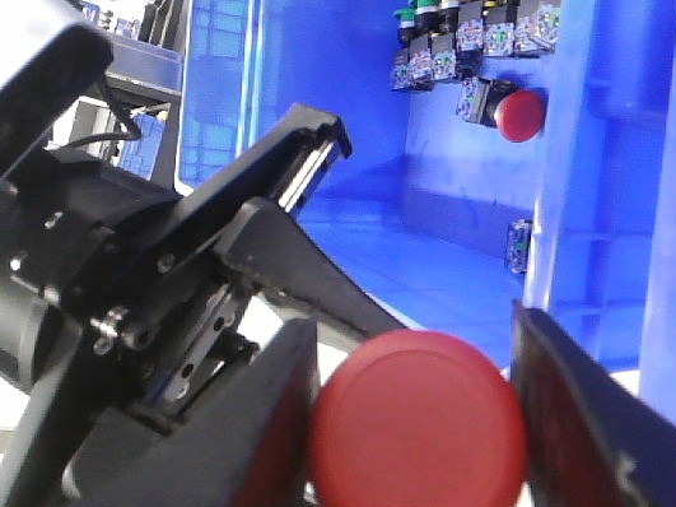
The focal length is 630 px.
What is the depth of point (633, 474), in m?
0.066
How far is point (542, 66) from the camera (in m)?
0.470
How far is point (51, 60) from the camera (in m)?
0.172
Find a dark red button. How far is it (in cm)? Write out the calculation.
Position in the image: (416, 423)
Endpoints: (312, 419), (522, 419)
Apparent span = 522 - 312 = 210 px
Actual span ~ 3.3 cm
Distance from the camera = focal length * actual span / apparent span = 630 * 3.3 / 210 = 9.9 cm
